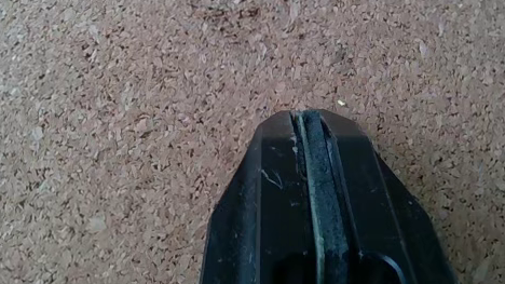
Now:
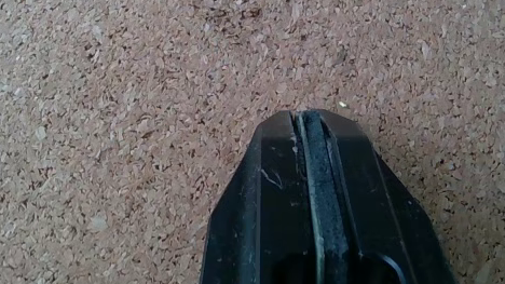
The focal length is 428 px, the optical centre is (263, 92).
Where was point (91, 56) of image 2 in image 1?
[88, 56]
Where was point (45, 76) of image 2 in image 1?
[42, 76]
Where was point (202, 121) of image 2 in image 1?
[200, 120]
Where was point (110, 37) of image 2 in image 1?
[107, 36]
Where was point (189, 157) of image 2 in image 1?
[188, 156]
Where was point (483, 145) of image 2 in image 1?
[481, 142]
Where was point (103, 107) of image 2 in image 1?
[100, 107]
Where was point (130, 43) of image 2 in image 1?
[127, 43]
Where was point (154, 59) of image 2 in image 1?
[152, 59]
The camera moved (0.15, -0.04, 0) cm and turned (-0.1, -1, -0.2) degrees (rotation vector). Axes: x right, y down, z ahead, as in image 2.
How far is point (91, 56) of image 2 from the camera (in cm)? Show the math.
Same point in image 1: (88, 56)
Lens distortion: small
With the camera's turn undone = (88, 56) rotated by (0.1, 1, 0.2) degrees = (97, 55)
Disparity in x = 97 - 91 = 6 px, too small to triangulate
Estimated depth ~ 11.7 cm
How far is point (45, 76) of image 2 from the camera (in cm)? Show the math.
Same point in image 1: (42, 76)
Lens distortion: small
With the camera's turn undone = (42, 76) rotated by (0.1, 1, 0.2) degrees = (51, 75)
Disparity in x = 51 - 45 = 6 px, too small to triangulate
Estimated depth ~ 11.6 cm
